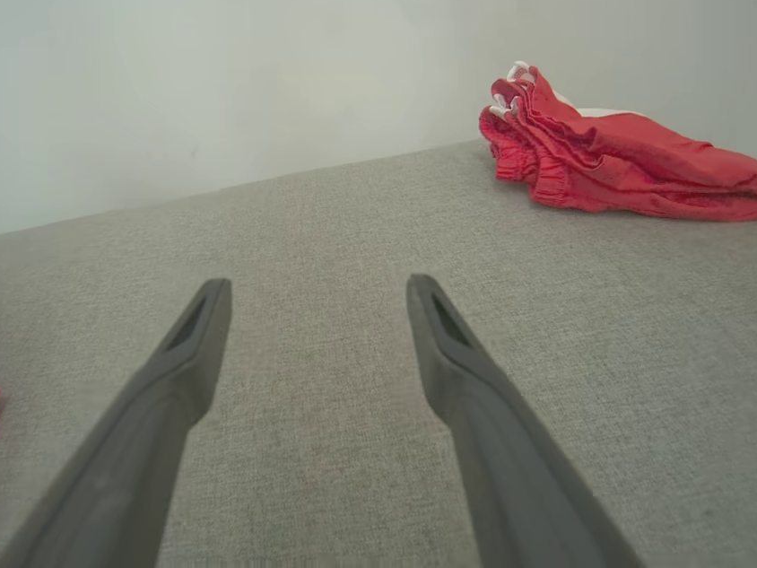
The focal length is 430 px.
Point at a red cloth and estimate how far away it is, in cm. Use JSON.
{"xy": [596, 162], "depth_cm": 25.5}
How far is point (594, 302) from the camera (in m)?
0.213
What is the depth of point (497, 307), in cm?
21.9
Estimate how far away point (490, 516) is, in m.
0.063
